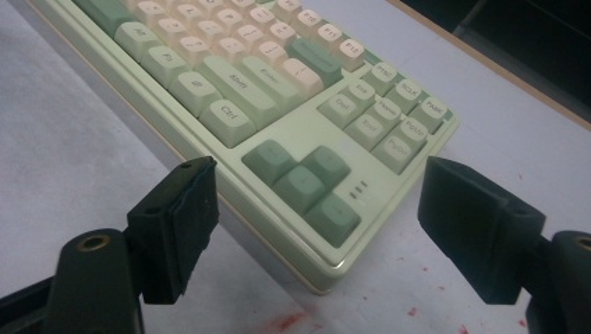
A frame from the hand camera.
Q1. Can the hand, opened 0.85 cm, get around one of the green arrow keys?
A1. no

